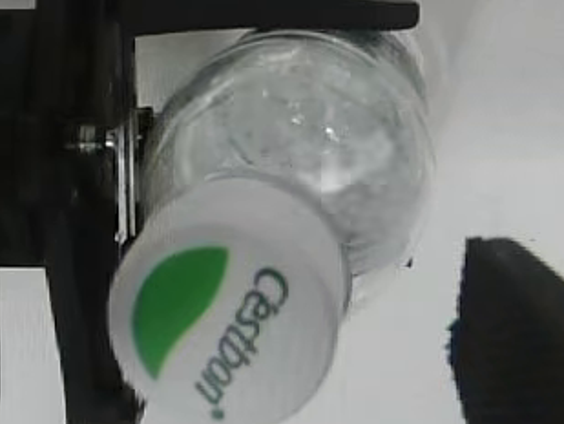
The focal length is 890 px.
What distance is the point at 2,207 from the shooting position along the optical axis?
19.7 cm

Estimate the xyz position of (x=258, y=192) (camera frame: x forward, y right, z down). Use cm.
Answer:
(12.6, -0.3, -0.3)

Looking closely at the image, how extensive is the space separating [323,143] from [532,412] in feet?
0.29

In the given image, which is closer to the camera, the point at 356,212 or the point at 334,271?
the point at 334,271

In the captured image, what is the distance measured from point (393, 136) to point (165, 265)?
0.273 feet

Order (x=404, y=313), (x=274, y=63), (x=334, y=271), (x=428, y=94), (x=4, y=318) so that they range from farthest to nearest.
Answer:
(x=4, y=318)
(x=404, y=313)
(x=428, y=94)
(x=274, y=63)
(x=334, y=271)

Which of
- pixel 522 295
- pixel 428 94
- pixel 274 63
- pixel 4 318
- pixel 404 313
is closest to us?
pixel 522 295

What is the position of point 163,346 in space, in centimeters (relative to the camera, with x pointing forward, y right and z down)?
(11.9, -1.6, 1.7)

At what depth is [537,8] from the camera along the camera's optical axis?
266 millimetres

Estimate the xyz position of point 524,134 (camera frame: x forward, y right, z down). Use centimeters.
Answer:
(28.0, 7.5, -2.4)

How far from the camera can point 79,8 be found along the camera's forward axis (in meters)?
0.20

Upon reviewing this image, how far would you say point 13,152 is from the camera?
0.19 metres

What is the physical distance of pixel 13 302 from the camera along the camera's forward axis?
0.34 meters

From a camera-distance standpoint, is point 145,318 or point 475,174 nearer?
point 145,318

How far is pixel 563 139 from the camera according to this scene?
278mm

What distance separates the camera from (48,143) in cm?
19.5

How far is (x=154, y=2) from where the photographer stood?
0.656 ft

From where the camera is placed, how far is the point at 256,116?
6.92 inches

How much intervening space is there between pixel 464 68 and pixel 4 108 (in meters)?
0.15

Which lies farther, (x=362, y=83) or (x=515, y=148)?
(x=515, y=148)

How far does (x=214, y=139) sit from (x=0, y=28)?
0.06 meters

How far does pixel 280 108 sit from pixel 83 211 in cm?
6.5

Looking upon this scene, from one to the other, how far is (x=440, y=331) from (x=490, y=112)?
7.7 cm
